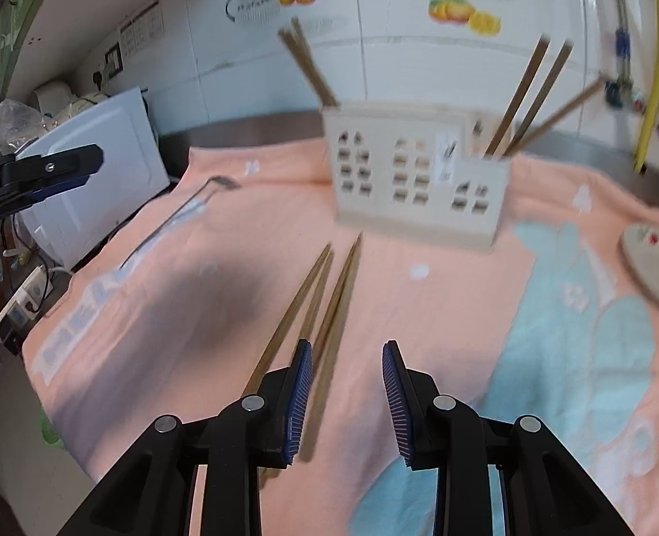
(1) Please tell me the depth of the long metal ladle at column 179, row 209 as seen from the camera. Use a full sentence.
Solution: The range from the camera to the long metal ladle at column 179, row 209 is 42.0 cm.
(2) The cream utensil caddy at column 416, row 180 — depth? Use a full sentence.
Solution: In camera coordinates, the cream utensil caddy at column 416, row 180 has a depth of 26.8 cm.
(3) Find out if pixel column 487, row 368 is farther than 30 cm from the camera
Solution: Nope
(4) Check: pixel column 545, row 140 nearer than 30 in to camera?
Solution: Yep
